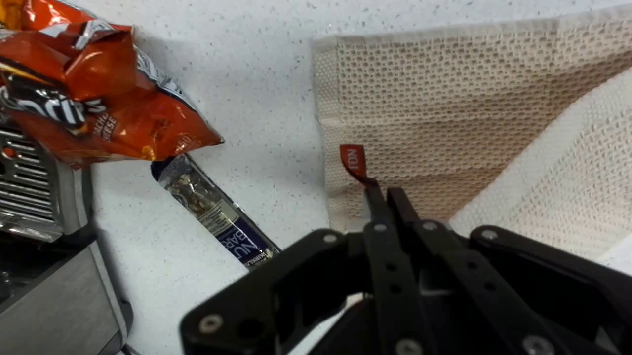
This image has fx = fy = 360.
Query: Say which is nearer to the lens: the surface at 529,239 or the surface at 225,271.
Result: the surface at 529,239
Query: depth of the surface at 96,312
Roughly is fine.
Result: 0.38 m
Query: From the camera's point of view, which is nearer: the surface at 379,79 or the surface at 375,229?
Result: the surface at 375,229
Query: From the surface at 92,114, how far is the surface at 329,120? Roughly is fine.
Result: 0.16 m
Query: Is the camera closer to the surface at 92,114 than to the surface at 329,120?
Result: yes
